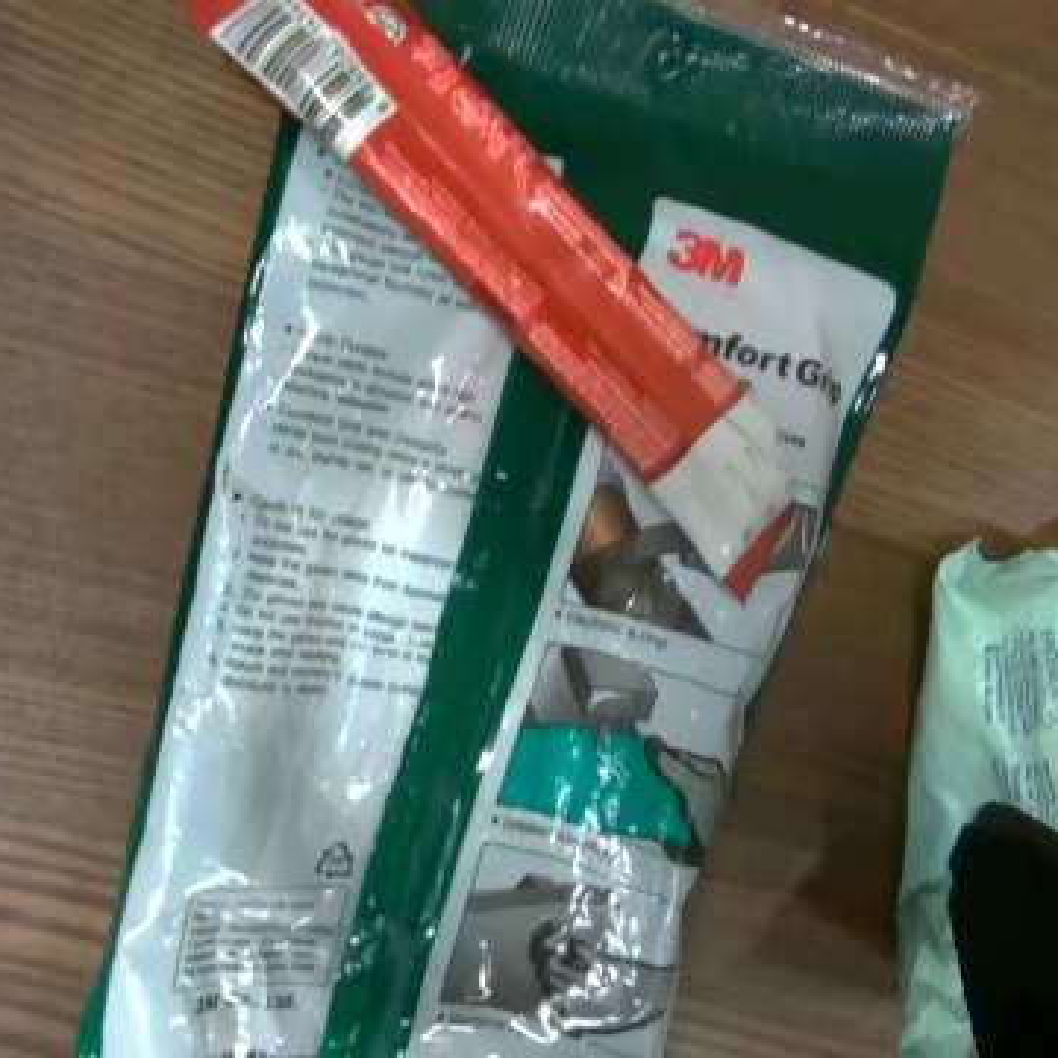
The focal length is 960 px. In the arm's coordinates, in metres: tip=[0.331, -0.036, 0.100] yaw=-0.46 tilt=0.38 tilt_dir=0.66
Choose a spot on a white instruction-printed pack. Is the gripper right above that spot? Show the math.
White instruction-printed pack: at (471, 659)
Going straight down, the gripper lands at: (369, 639)
Error right in the picture ~ 0.022 m
Error up in the picture ~ -0.006 m
Picture right, in the arm's axes = (cos(yaw), sin(yaw)) = (cos(-0.46), sin(-0.46)) = (0.896, -0.444)
Picture up, in the arm's axes = (-sin(yaw), cos(yaw)) = (0.444, 0.896)
Move = error right * picture right + error up * picture up = 0.022 * (0.896, -0.444) + (-0.006) * (0.444, 0.896) = (0.017, -0.015) m
New position = tip + move = (0.331, -0.036) + (0.017, -0.015) = (0.348, -0.051) m
Distance to move = sqrt(0.017**2 + (-0.015)**2) = 0.023 m
Lined up (within 0.02 m)? 0.023 >= 0.02, so no
